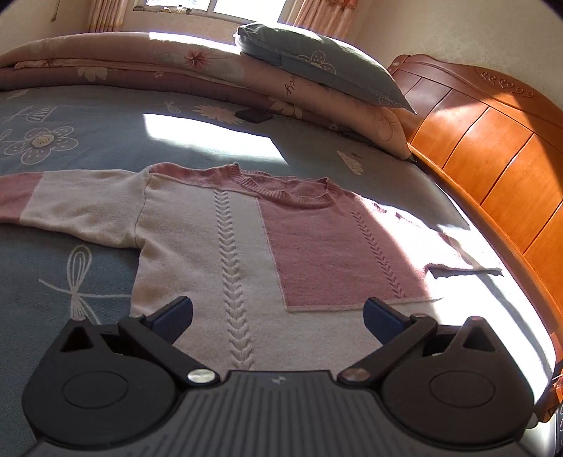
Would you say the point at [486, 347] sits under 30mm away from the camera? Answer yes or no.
no
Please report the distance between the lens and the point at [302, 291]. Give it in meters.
0.289m
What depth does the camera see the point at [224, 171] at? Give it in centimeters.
42.2cm
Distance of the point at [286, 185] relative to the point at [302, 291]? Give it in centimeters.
23.6cm
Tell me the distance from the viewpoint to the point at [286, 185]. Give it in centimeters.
46.7cm
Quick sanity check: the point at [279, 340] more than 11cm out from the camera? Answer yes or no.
yes
